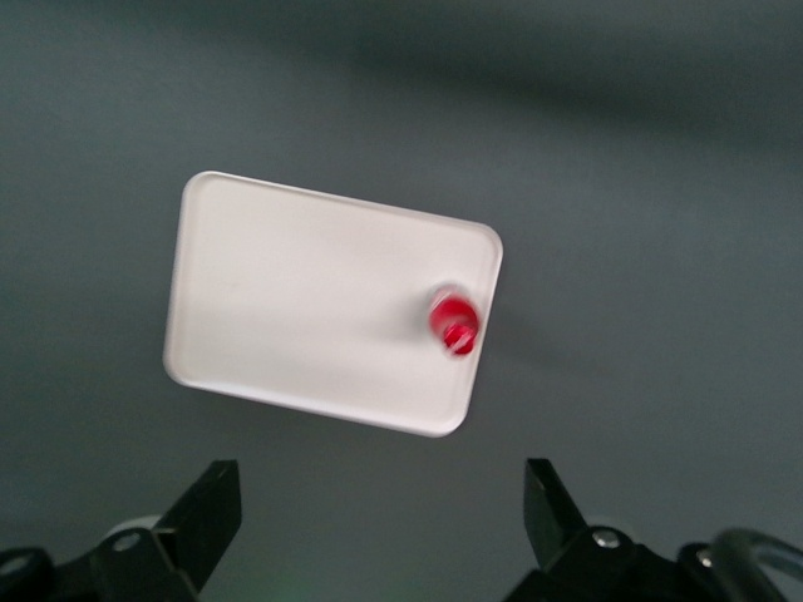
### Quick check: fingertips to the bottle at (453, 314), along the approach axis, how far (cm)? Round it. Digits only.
31

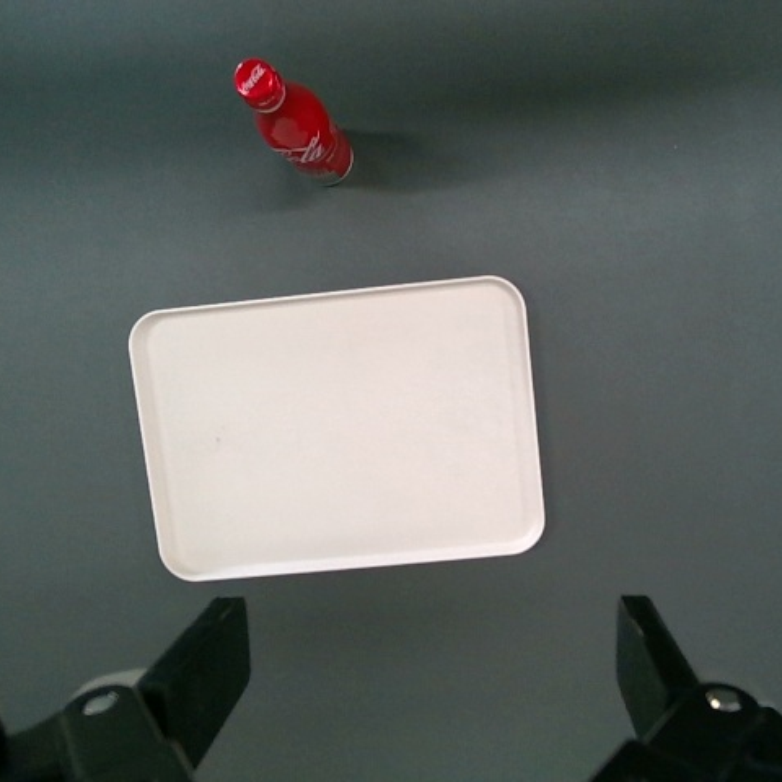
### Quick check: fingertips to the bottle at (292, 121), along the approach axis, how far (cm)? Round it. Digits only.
32

